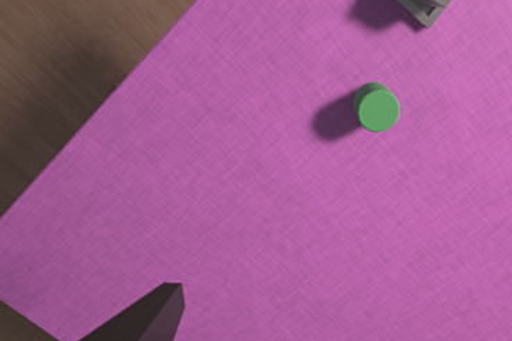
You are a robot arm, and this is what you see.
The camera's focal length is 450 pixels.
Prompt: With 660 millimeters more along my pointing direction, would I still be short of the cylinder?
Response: no

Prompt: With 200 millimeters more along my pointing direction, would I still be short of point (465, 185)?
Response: yes

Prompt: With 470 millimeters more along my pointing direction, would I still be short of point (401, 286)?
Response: no

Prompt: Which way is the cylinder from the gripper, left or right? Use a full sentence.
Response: With the gripper as reference, the cylinder sits to the right.

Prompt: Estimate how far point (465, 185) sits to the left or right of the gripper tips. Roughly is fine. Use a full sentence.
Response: Laterally, point (465, 185) lies away from the gripper tips by 146 millimeters to the right.

